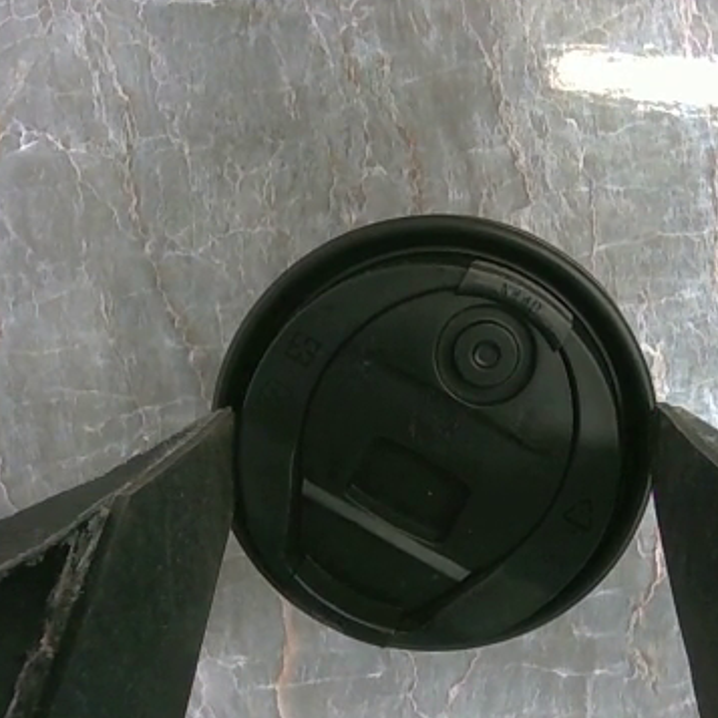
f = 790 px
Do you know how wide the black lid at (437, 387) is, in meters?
Close to 0.079 m.

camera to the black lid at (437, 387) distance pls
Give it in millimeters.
I'd say 144 mm.

